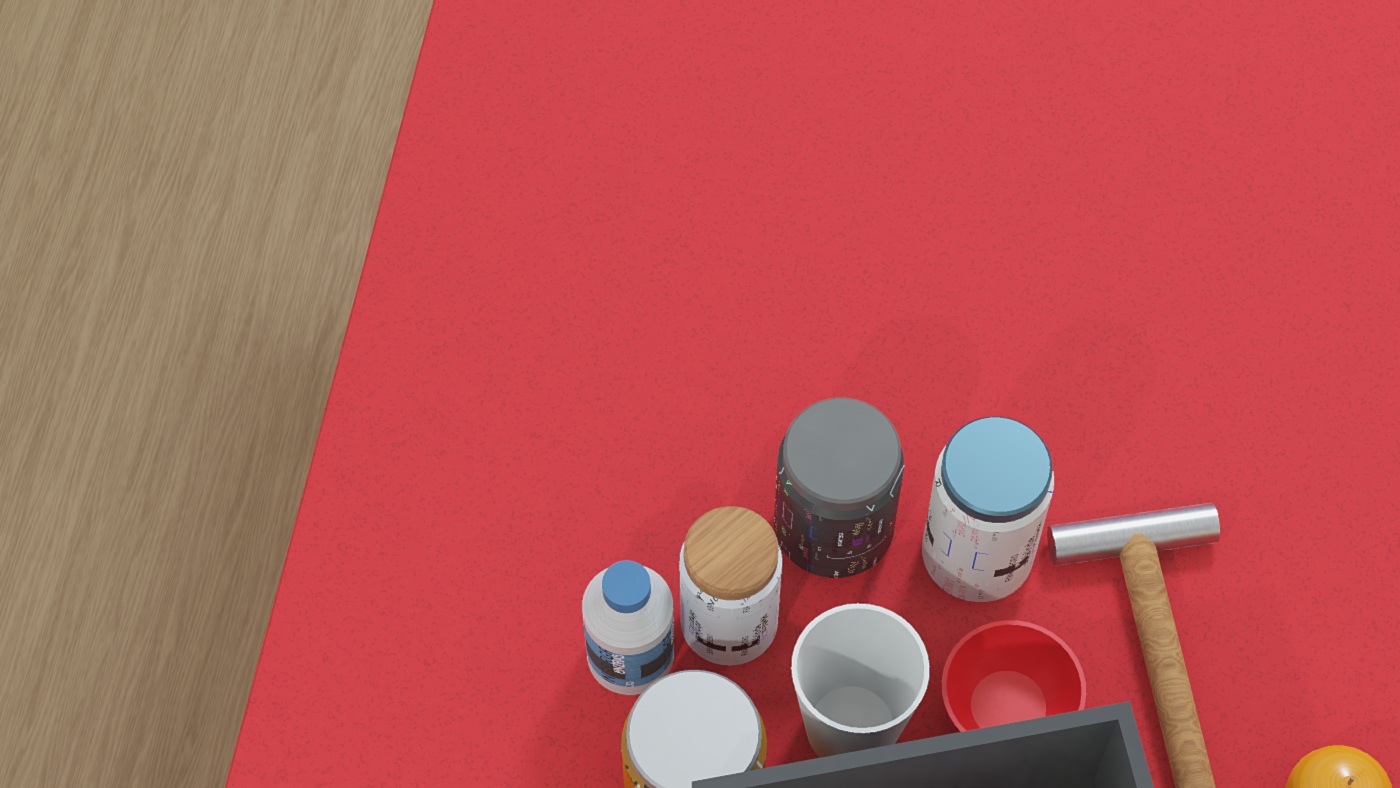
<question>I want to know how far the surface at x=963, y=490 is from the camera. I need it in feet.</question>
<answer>Approximately 5.6 feet.</answer>
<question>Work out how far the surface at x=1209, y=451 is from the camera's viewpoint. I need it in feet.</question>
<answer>6.1 feet.</answer>
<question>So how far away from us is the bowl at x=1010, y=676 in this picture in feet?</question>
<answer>That's 5.8 feet.</answer>
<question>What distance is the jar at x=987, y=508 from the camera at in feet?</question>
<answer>5.5 feet from the camera.</answer>
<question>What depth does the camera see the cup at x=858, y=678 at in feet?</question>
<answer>Somewhere near 5.8 feet.</answer>
